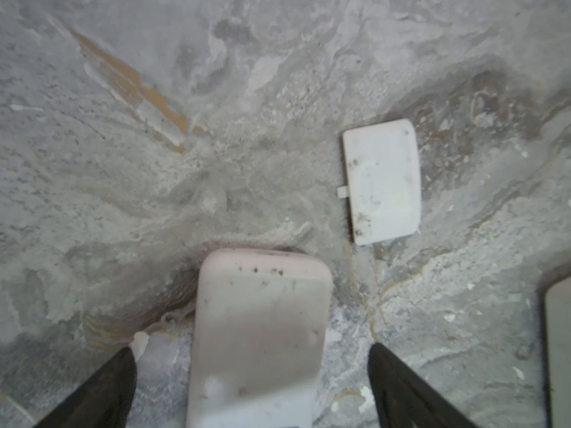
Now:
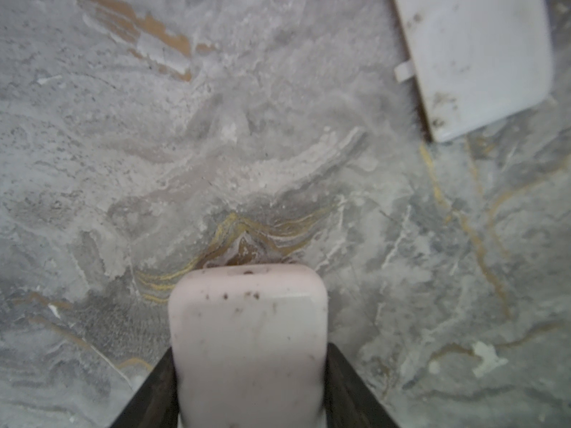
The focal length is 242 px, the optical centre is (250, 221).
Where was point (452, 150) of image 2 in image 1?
[364, 250]
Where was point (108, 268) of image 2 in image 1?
[53, 311]
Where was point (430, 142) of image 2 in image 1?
[352, 243]
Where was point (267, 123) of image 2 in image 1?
[242, 204]
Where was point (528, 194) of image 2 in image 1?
[401, 286]
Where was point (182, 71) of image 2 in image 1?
[177, 144]
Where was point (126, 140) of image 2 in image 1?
[105, 189]
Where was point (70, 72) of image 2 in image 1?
[55, 109]
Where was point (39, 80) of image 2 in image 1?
[13, 105]
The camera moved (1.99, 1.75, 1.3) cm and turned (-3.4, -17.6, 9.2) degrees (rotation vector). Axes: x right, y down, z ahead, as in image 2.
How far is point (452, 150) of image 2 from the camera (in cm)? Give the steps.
In image 1: (364, 250)
Lens distortion: small
Corrected for the turn = (364, 250) rotated by (3.4, 17.6, -9.2) degrees = (476, 211)
Disparity in y = 211 - 150 = 61 px
Pixels from centre = 211 - 221 = -10 px
Depth = (focal length * move down - pixels from centre * move ahead) / disparity = (242 * 1.75 - (-10) * 1.3) / 61 = (423.5 - (-13)) / 61 = 436.5 / 61 = 7.2 cm
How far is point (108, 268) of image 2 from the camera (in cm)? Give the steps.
In image 1: (53, 311)
Lens distortion: small, but non-square pixels can throw off triangulation
Depth ≈ 10.1 cm
